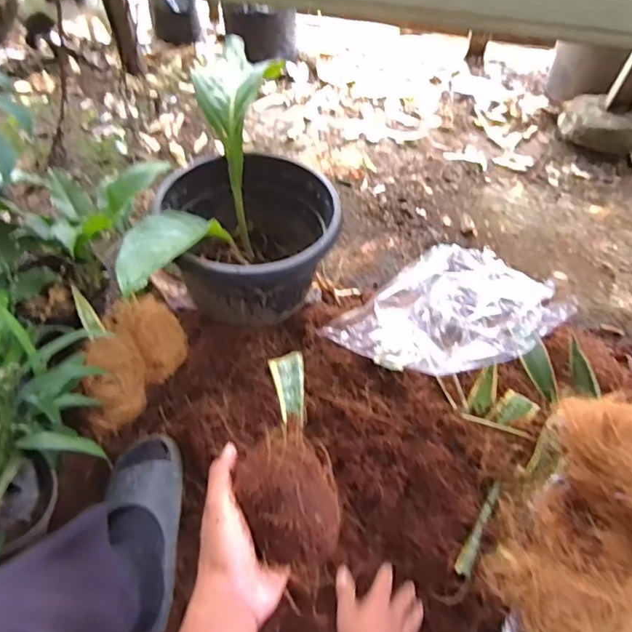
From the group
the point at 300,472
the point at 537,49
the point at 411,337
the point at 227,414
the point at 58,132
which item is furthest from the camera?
the point at 537,49

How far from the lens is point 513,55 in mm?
1768

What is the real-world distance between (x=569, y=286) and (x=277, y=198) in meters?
0.672

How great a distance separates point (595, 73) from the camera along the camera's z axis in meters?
1.468

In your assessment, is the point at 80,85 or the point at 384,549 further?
the point at 80,85

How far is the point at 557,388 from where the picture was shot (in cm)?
96.4

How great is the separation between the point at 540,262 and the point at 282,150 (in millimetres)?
721

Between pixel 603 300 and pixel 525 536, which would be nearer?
pixel 525 536

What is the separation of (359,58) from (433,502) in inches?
59.46

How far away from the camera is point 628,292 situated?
1.181 meters

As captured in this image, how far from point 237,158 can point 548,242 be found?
773 mm

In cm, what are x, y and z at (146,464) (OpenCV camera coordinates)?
(-26.2, 22.6, 80.1)

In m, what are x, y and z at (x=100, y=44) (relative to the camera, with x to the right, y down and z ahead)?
(-0.755, -0.953, 1.721)

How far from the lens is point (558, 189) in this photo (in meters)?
1.391

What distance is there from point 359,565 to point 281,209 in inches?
25.97

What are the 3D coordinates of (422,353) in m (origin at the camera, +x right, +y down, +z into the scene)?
(0.192, 0.066, 0.962)

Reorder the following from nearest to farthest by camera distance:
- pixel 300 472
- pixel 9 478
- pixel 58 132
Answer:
pixel 300 472 < pixel 9 478 < pixel 58 132

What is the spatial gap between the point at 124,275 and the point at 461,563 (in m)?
0.624

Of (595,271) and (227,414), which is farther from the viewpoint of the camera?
(595,271)

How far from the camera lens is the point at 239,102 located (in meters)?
0.967

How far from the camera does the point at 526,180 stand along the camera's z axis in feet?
4.611

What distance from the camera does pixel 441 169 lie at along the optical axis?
1412 millimetres

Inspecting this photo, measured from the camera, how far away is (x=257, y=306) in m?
0.922
